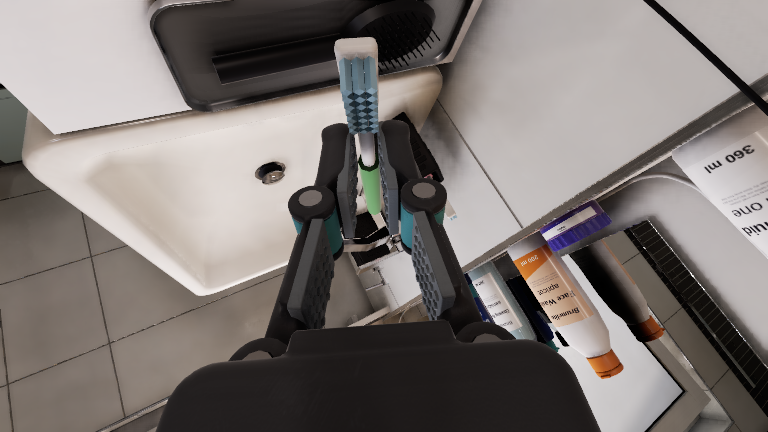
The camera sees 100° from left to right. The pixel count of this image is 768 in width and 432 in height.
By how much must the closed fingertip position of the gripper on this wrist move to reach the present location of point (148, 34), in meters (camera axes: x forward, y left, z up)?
(0.103, 0.167, 0.113)

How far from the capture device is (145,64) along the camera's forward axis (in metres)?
0.255

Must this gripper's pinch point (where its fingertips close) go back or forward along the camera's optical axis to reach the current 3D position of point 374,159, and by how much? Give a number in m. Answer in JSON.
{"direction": "forward", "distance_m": 0.027}

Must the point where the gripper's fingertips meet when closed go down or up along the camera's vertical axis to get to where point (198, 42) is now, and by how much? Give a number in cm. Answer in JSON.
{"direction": "up", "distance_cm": 11.8}

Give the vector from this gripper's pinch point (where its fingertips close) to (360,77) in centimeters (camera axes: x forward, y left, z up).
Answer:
(-4.6, 0.0, 1.7)

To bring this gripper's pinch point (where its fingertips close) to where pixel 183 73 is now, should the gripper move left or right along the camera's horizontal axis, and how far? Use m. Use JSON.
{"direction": "left", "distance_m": 0.164}

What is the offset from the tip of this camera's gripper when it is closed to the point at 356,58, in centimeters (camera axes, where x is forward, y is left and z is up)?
(-4.5, 0.1, 2.3)

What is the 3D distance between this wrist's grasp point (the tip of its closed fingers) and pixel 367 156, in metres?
0.020

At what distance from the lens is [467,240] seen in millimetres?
540

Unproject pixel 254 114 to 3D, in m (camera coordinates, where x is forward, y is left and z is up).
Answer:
(0.347, 0.140, 0.110)

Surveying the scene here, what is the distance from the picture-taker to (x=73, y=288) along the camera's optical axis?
1.017 metres

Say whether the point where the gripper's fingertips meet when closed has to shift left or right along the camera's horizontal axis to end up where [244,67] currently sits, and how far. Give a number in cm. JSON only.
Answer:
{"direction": "left", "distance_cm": 11.1}

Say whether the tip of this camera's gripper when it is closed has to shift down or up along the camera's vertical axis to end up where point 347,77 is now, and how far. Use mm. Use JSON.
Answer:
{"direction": "up", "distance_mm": 17}

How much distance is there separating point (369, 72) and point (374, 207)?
0.510 feet

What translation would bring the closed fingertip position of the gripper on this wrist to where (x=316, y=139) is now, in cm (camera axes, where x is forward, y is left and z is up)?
(45.7, 11.8, 12.0)

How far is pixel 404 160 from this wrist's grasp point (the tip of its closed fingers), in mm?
24

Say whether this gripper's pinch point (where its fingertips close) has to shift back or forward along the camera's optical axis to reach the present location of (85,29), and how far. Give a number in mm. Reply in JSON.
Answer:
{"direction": "forward", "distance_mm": 83}

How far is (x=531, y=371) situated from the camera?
52 millimetres
